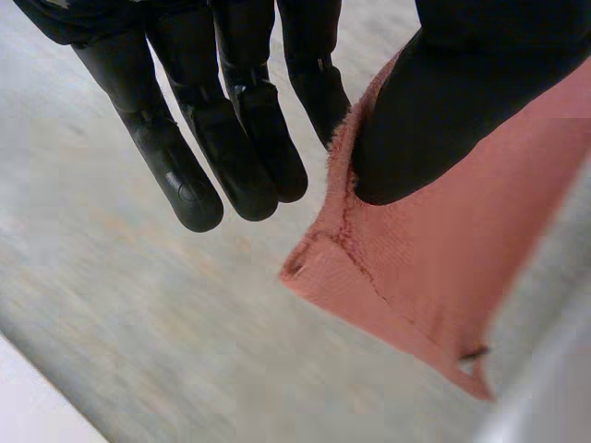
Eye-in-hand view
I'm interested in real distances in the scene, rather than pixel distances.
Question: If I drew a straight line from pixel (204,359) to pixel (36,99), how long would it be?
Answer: about 499 mm

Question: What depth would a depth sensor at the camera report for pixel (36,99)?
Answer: about 585 mm

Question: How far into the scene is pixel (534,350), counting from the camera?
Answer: about 475 mm

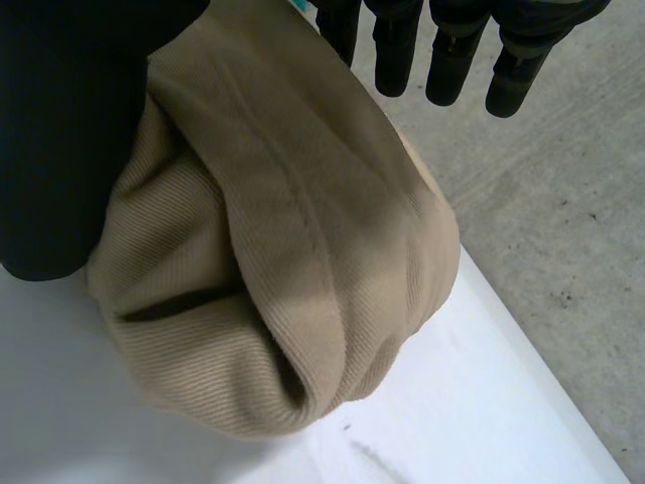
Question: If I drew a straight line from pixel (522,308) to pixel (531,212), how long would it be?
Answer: about 142 mm

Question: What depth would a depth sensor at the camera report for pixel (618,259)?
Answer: about 523 mm

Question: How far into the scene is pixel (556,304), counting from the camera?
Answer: about 556 mm

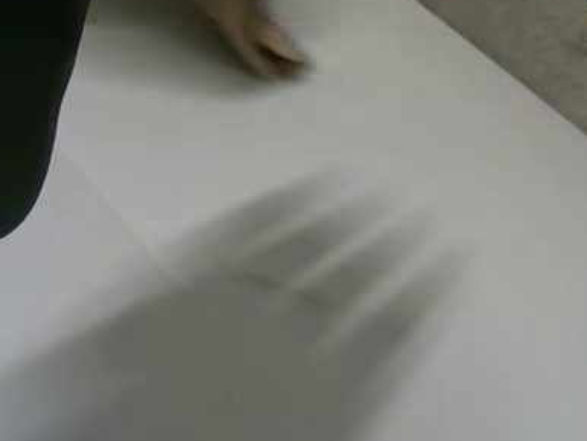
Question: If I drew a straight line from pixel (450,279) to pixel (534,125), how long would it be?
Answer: about 316 mm

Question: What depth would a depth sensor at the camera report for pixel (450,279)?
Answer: about 293 mm

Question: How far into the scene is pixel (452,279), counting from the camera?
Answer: about 293 mm

